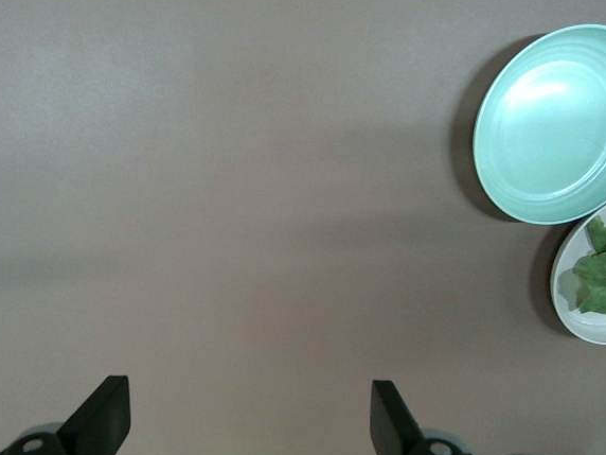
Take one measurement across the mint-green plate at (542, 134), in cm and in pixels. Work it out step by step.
Physical size ≈ 19.0 cm
Opposite edges: (542, 37), (542, 223)
Size in pixels = 223 - 37 = 186 px
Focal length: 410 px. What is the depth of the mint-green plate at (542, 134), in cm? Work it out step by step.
Distance = focal length · physical size / size in pixels = 410 · 19.0 / 186 = 41.9 cm
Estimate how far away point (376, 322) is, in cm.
50.1
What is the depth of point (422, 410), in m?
0.549
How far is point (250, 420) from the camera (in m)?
0.533
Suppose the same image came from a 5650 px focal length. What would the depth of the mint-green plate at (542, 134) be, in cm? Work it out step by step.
Distance = focal length · physical size / size in pixels = 5650 · 19.0 / 186 = 577.2 cm
